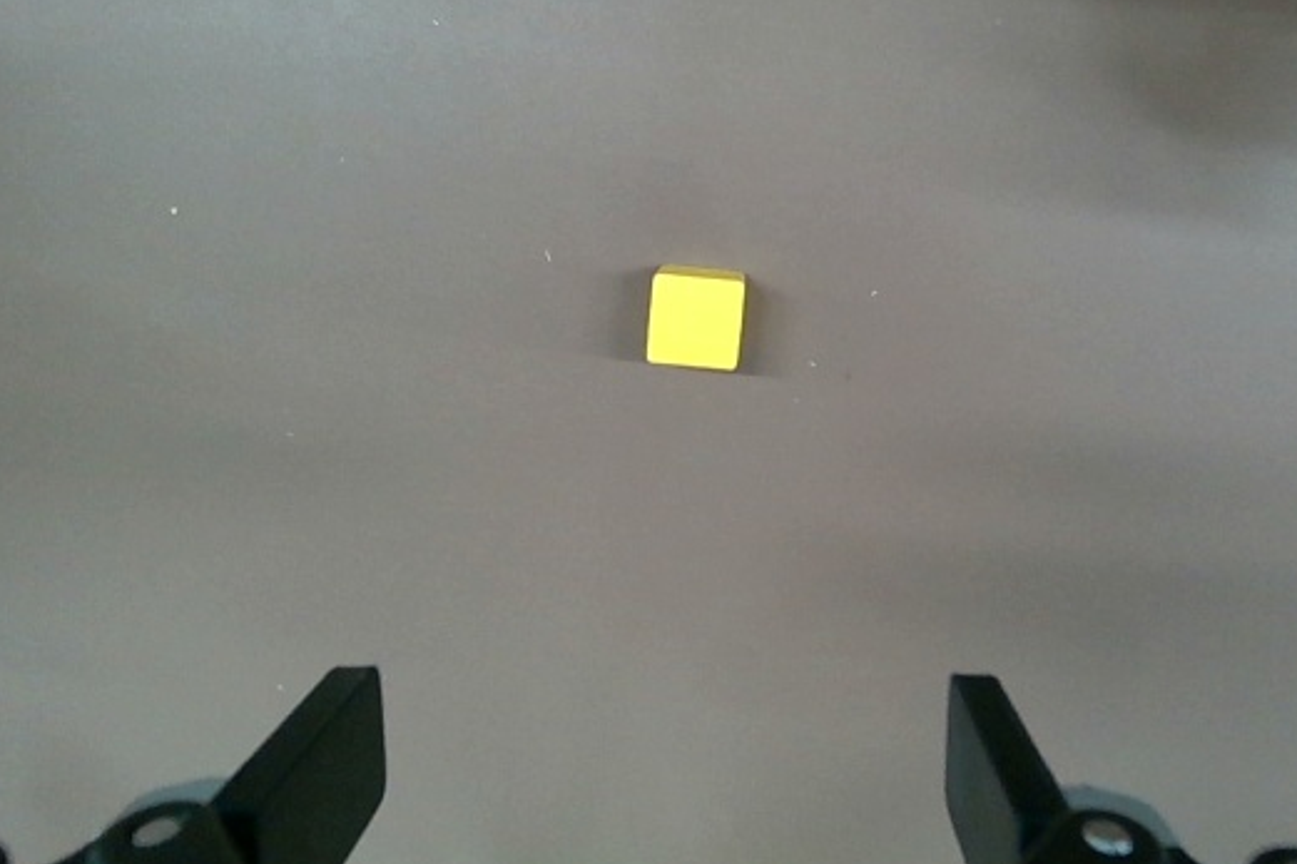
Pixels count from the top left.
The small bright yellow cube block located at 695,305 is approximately 5.0 cm in width.
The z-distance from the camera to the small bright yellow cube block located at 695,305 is 52.0 cm.
